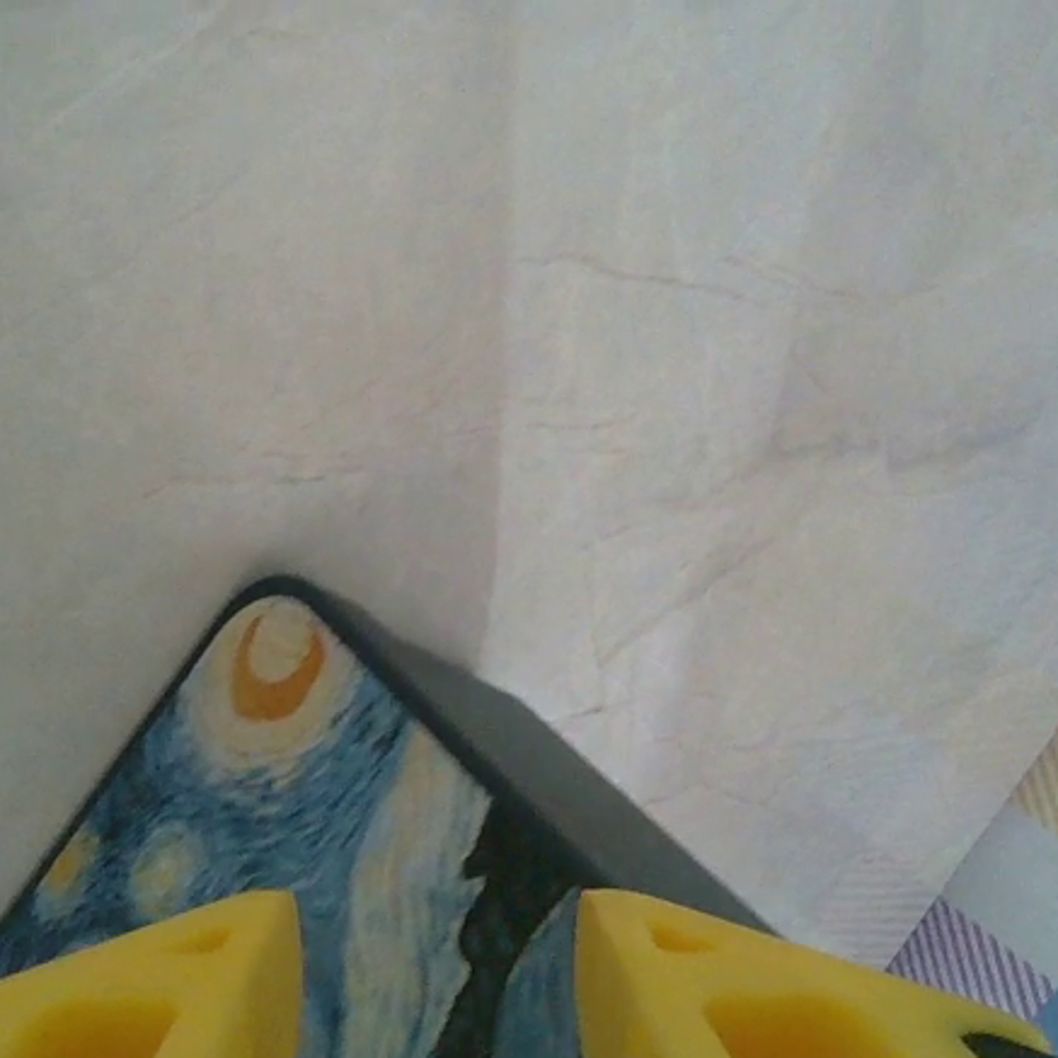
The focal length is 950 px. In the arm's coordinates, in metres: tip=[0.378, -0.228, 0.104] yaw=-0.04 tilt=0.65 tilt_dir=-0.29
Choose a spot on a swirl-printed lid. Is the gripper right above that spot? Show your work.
Swirl-printed lid: pixel (277, 795)
Spot straight below the gripper: (116, 560)
Offset right in the picture ≈ 0.006 m
Offset up in the picture ≈ -0.026 m
Picture right, in the arm's axes = (cos(yaw), sin(yaw)) = (cos(-0.04), sin(-0.04)) = (0.999, -0.040)
Picture up, in the arm's axes = (-sin(yaw), cos(yaw)) = (0.040, 0.999)
Move = offset right × picture right + offset up × picture up = 0.006 × (0.999, -0.040) + (-0.026) × (0.040, 0.999) = (0.005, -0.026) m
Goal = tip + move = (0.378, -0.228) + (0.005, -0.026) = (0.383, -0.254) m
Length of the move = √(0.005² + (-0.026)²) = 0.026 m
Lined up (within 0.02 m)? 0.026 ≥ 0.02, so no
